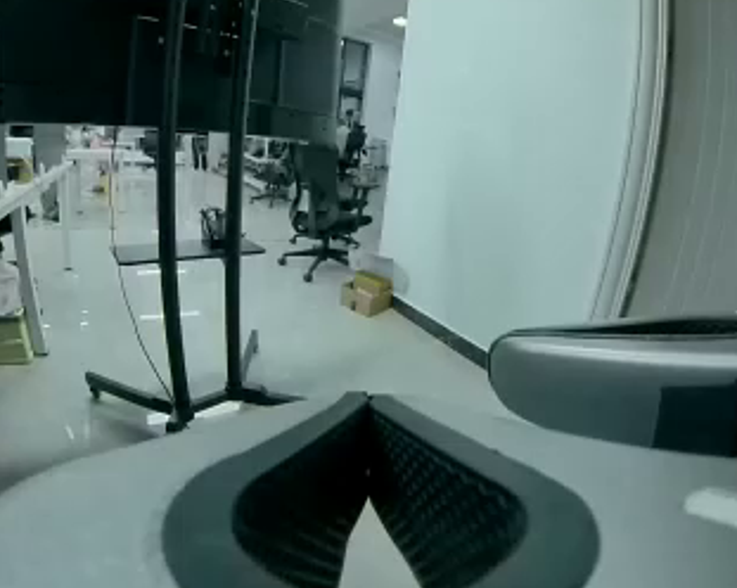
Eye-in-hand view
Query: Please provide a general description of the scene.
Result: The photograph shows a bright indoor workspace with a glossy, light-coloured floor and a pale wall on the right. A large dark screen on a black wheeled frame occupies the left side, with white tables and office chairs visible beyond it. Smooth grey and black parts of the equipment carrying the camera fill the foreground.
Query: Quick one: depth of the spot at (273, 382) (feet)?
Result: About 4.9 feet.
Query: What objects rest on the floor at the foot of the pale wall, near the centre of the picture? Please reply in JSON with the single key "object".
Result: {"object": "cardboard boxes"}
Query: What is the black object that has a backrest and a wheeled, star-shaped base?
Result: It is an office chair.
